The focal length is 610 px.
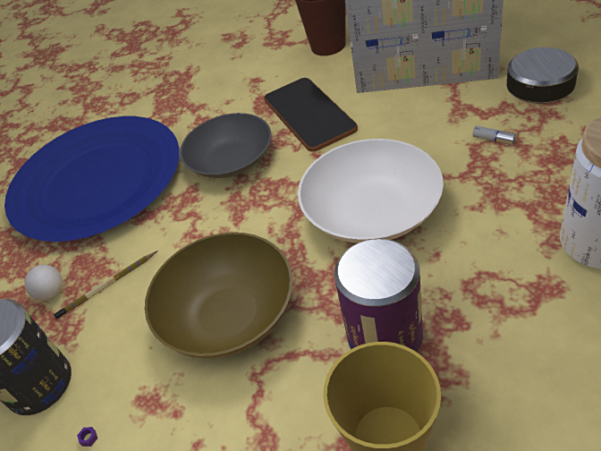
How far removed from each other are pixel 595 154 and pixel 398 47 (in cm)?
37.0

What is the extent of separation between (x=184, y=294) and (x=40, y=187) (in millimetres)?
338

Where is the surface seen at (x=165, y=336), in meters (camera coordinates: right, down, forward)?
(-0.139, 0.114, 0.621)

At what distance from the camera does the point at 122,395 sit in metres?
0.62

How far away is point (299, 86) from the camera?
92.4cm

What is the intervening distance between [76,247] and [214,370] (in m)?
0.28

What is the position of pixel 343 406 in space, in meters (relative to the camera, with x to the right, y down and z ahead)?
(0.037, 0.154, 0.523)

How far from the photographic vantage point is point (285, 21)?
108.2 cm

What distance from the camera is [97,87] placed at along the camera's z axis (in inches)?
41.19

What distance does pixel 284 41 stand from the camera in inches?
40.82

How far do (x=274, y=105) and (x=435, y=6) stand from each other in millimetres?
260

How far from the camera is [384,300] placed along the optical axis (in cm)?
51.3

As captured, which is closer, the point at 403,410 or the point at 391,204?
the point at 403,410

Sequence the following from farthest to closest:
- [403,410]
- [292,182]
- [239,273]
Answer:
[292,182]
[239,273]
[403,410]

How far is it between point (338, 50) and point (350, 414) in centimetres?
62.9

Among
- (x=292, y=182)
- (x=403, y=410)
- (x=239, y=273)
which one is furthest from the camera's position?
(x=292, y=182)

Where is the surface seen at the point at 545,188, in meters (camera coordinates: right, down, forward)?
(0.279, -0.042, 0.713)

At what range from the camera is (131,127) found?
920 mm

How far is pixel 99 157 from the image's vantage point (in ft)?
2.95

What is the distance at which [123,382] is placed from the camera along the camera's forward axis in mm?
629

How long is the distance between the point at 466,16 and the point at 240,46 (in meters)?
0.41

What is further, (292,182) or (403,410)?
(292,182)
